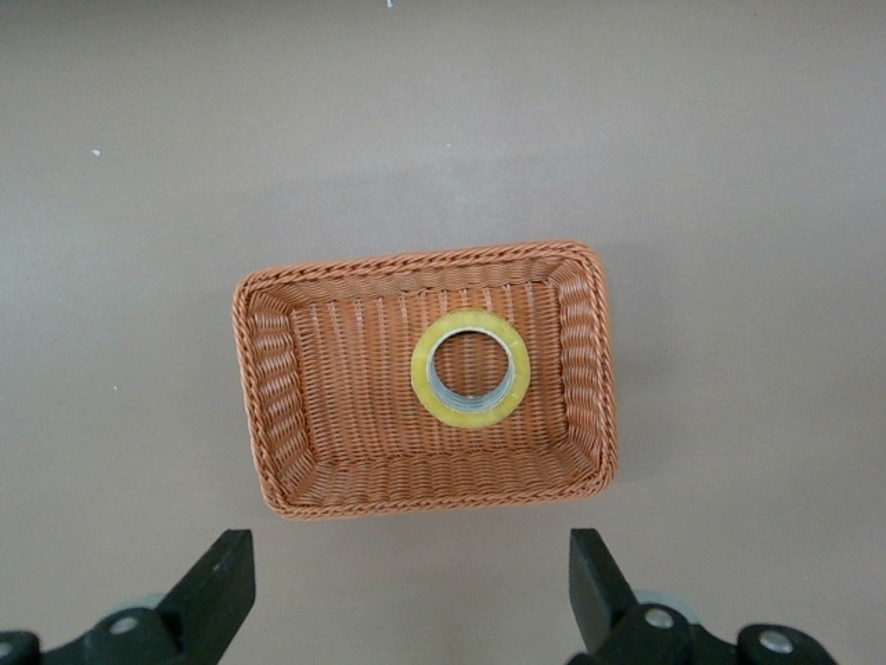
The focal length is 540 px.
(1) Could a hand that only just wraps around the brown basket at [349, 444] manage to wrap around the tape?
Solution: yes
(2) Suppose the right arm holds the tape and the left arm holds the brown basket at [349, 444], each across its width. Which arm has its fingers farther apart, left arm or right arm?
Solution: left arm
